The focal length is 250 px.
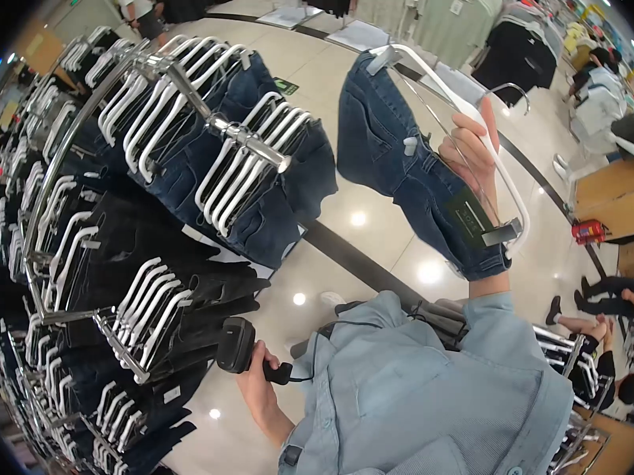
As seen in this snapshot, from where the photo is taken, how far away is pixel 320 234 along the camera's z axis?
5.269ft

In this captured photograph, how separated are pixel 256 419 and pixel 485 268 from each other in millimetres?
441

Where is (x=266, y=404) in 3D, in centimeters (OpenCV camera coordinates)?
(-8.7, 27.7, 33.3)

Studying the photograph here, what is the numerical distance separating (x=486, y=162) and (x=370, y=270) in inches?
51.53

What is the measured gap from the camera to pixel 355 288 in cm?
151.8

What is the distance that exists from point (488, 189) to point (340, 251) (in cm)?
128.6

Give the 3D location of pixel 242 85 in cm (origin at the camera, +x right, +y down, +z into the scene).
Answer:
(-18.1, -36.6, 48.5)

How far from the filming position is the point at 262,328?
1.641m

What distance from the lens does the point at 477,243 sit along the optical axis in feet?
0.964

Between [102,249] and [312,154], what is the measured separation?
64.1 cm

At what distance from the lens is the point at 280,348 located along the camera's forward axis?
1493mm

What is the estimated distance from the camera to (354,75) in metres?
0.344

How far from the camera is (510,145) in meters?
1.882

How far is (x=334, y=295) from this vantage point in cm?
155.8

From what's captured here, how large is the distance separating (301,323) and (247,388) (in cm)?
131.7

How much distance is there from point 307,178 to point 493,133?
0.615m

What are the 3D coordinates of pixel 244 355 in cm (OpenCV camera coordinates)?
(-11.4, 18.2, 33.7)

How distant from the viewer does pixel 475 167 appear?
0.859 feet
